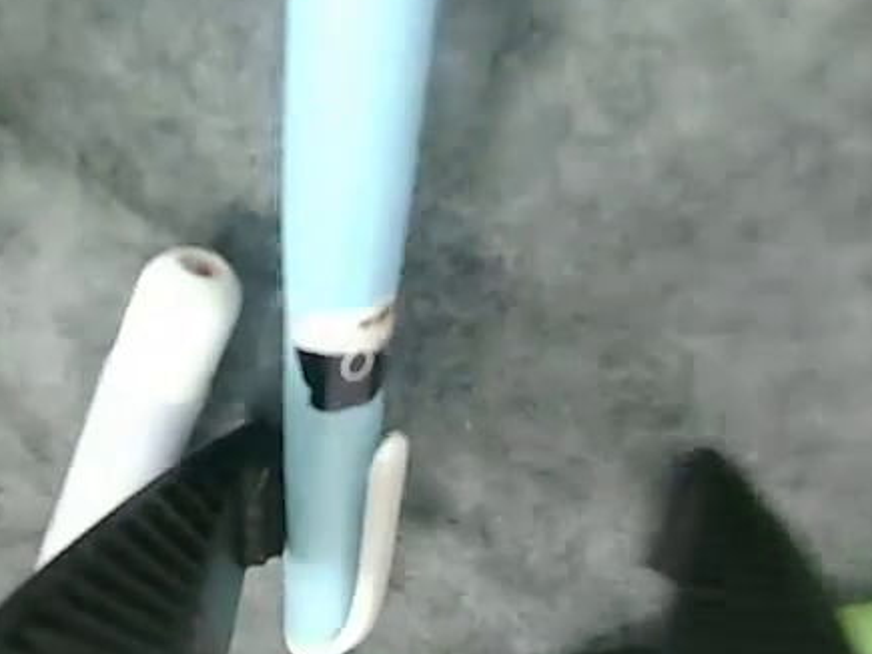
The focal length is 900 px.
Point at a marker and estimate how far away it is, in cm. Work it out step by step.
Position in the image: (187, 297)
Opposite edges: (93, 397), (188, 434)
Size in the image = sqrt((188 - 93)**2 + (434 - 397)**2) = 102 px
Physical size ~ 1.2 cm
Distance = focal length * physical size / size in the image = 900 * 1.2 / 102 = 10.6 cm
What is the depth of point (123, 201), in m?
0.100
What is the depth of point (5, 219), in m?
0.102
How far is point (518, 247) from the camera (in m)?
0.100
